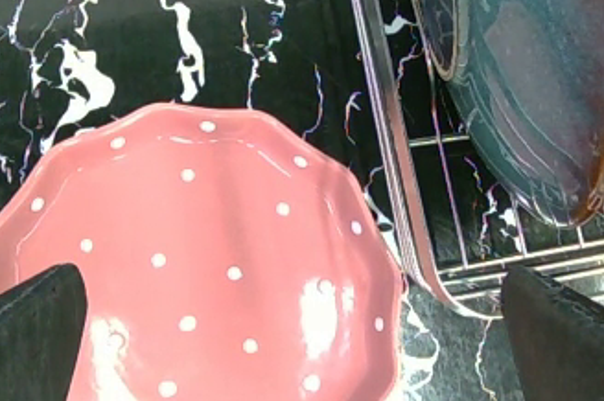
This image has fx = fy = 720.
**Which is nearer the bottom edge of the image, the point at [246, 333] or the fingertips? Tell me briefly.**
The point at [246, 333] is closer to the bottom edge than the fingertips.

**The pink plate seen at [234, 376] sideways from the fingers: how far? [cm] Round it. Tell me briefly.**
3cm to the left, more or less.

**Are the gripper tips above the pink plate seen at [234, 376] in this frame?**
Yes.

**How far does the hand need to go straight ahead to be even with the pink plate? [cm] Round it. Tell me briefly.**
About 7cm.

